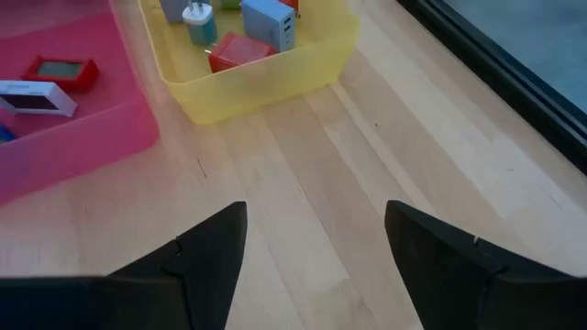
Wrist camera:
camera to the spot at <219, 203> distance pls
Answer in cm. 25.7
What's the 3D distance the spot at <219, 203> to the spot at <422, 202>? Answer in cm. 17.6
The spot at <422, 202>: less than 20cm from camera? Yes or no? no
